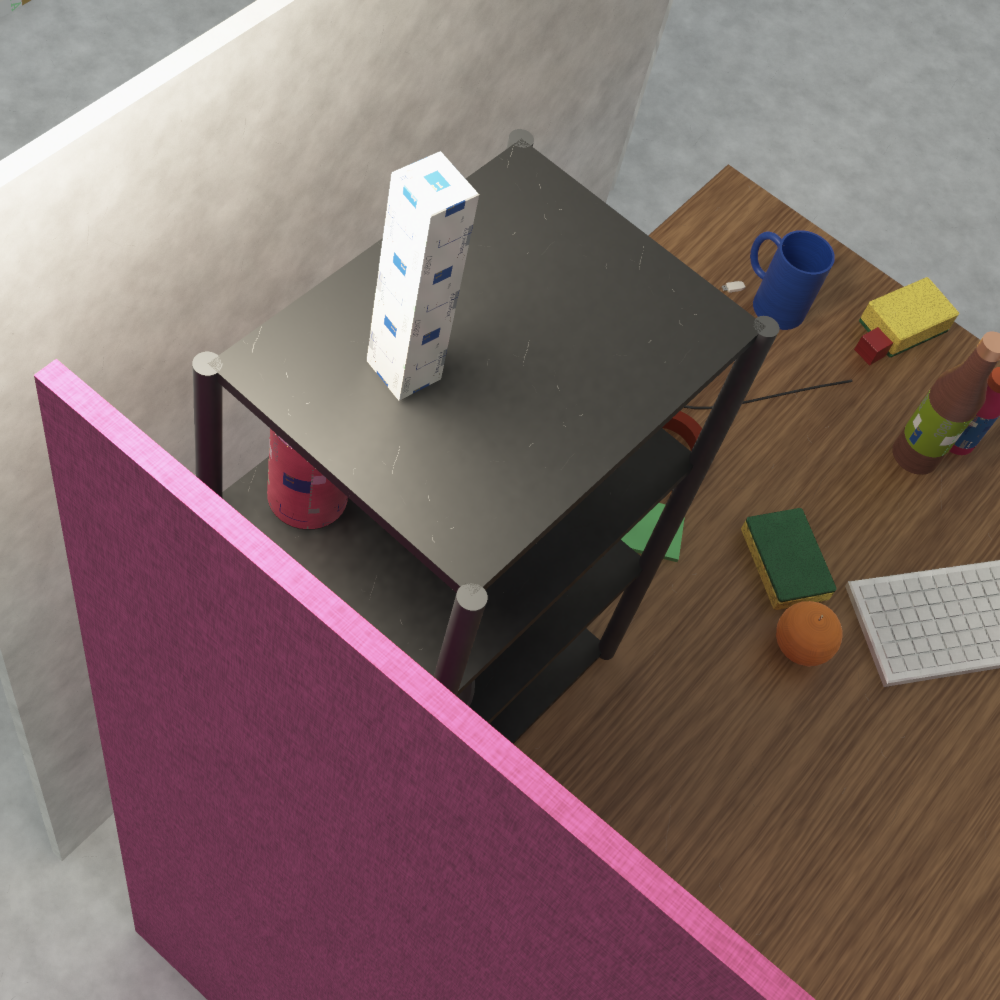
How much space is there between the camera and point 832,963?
1.516 m

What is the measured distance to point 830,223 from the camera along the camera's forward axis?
3.182m

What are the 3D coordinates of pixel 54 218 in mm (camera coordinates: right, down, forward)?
(-359, -227, 1210)

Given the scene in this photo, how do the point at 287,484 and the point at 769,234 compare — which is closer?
the point at 287,484

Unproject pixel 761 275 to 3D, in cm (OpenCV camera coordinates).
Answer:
(33.9, -29.1, 194.7)

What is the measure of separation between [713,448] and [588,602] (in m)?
0.237

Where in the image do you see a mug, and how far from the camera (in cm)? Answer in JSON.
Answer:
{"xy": [791, 276], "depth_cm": 186.1}

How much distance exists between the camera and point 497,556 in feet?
3.354

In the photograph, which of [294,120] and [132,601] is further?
[294,120]

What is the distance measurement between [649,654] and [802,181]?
185.2 cm

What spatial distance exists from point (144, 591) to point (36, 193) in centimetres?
32.1

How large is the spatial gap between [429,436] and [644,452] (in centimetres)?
31.3

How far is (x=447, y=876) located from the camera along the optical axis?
1.127m

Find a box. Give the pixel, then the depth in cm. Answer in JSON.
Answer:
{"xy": [420, 273], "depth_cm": 95.6}

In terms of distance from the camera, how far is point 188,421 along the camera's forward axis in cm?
164.0

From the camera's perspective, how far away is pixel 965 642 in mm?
1719

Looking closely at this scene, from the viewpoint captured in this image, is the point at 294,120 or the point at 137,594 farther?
the point at 294,120

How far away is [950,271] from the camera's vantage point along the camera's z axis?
3164 mm

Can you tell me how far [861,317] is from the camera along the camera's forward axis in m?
1.962
